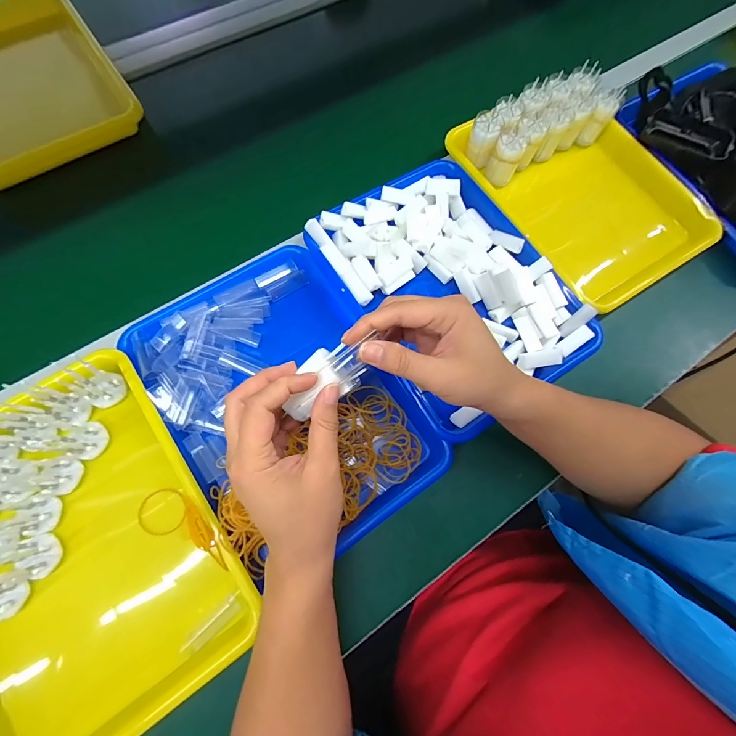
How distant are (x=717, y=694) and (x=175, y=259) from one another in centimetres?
73.9

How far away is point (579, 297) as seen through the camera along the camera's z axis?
0.435 metres

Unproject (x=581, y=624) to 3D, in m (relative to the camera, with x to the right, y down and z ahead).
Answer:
(0.164, 0.197, 0.265)

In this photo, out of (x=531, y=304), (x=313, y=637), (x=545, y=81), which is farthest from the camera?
(x=545, y=81)

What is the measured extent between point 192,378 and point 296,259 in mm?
187

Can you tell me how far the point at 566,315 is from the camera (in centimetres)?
42.9

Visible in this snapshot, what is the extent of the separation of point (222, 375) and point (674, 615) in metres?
0.426

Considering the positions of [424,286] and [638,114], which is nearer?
[424,286]

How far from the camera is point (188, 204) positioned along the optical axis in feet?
1.849

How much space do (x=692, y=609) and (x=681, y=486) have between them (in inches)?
5.44

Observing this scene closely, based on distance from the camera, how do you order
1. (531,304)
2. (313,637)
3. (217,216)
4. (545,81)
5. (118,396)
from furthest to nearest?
(217,216) → (545,81) → (531,304) → (118,396) → (313,637)

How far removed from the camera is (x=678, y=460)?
0.322m

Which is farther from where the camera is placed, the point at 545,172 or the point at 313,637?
the point at 545,172

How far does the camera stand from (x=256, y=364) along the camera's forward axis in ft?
1.347

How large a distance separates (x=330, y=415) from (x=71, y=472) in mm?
290

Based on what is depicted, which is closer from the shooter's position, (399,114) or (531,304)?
(531,304)

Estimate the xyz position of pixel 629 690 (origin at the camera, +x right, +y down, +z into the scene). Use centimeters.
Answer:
(15.9, 19.6, 20.9)

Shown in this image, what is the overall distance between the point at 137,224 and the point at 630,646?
0.755 m

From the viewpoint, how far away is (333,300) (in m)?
0.421

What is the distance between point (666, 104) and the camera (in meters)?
0.481

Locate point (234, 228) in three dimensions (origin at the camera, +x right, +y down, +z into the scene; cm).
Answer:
(-23.5, -24.5, 60.5)

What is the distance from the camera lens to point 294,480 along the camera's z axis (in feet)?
0.816

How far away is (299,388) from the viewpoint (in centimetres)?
26.3
